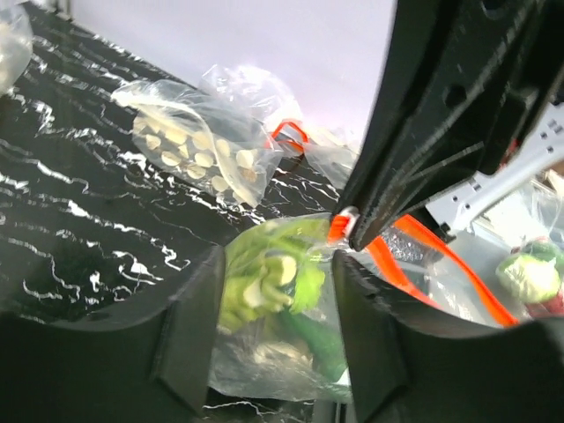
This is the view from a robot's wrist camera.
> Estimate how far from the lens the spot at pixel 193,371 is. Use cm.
10.5 cm.
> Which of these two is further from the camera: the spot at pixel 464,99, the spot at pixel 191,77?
The spot at pixel 191,77.
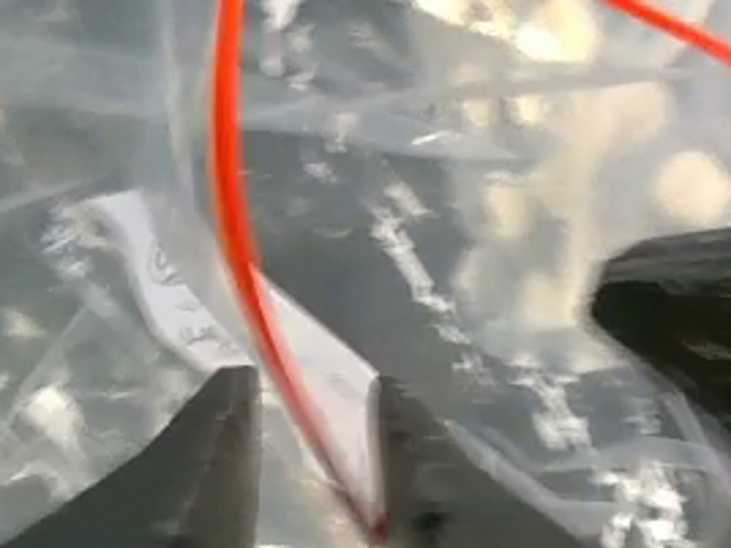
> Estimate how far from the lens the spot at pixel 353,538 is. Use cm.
36.4 cm.
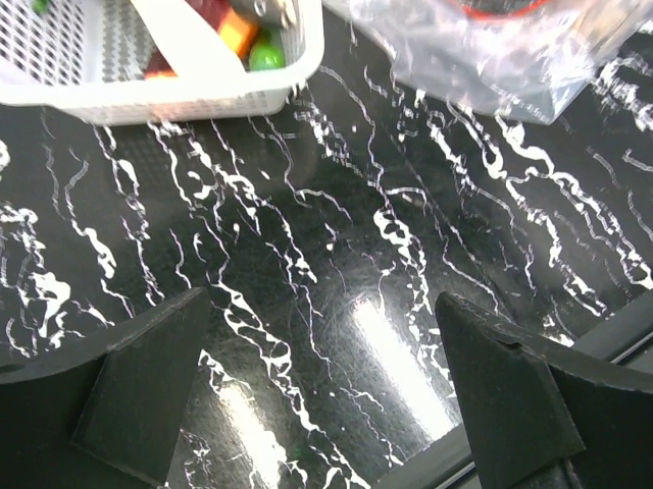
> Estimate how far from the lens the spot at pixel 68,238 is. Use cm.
36.7 cm.
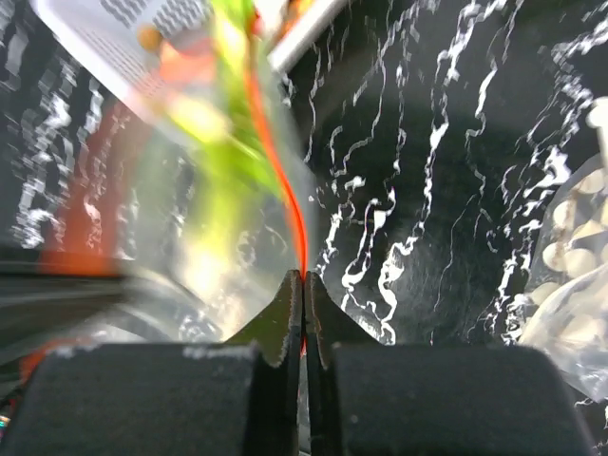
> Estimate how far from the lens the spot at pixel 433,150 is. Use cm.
40.6 cm.
